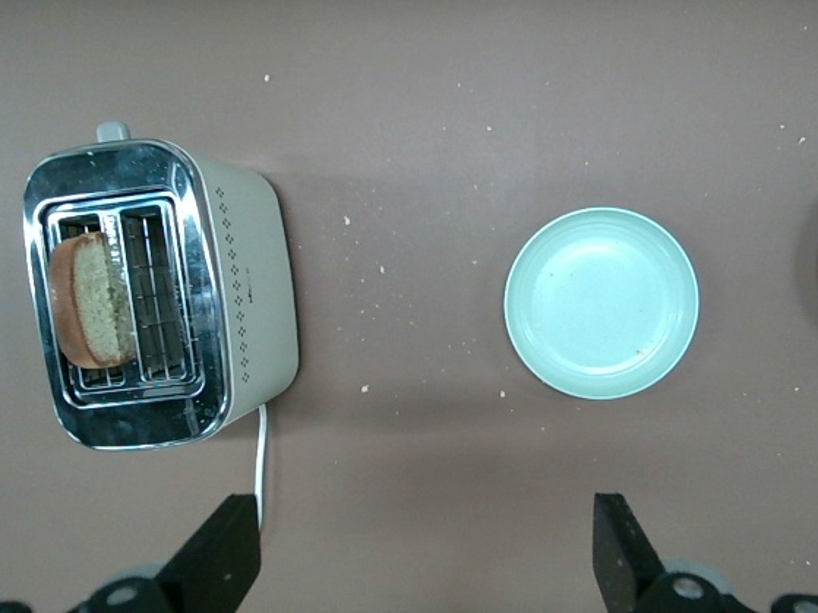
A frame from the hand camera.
Q: How far must the end effector move forward until its tips are level with the bread at (x=89, y=307) in metres? Reply in plain English.
A: Estimated 0.258 m.
Q: Approach-axis distance from fingertips to the toaster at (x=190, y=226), please. Report lengths in metres. Reply in plain English.
A: 0.285 m ahead.
Q: Shift needed to aim at the toaster, excluding any forward motion in metres? Reply in plain English.
A: The offset is 0.203 m left and 0.089 m up.
Q: Up-down offset from the TCP line to the bread at (x=89, y=307), per the wrist camera in metres? Reply in plain English.
A: Looks like 0.028 m up.
Q: Sideways distance, fingertips to the bread at (x=89, y=307) in metres? Reply in plain English.
A: From here, 0.269 m left.
